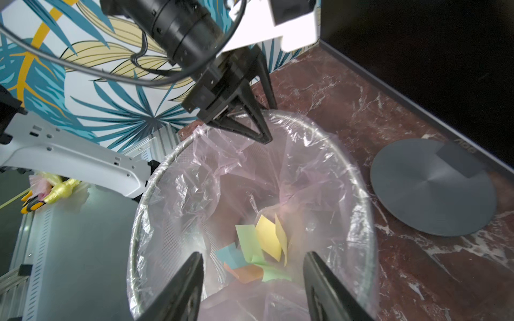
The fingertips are 33 cm off the table.
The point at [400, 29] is 26 cm above the table.
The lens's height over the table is 43 cm.
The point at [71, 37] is 32 cm above the table.
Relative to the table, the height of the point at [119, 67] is 22 cm.
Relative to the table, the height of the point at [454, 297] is 0 cm.
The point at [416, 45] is 26 cm above the table.
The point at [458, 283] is 0 cm above the table.
